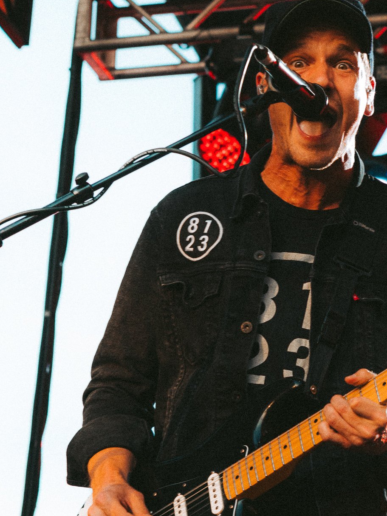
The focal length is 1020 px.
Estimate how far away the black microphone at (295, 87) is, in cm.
181.8
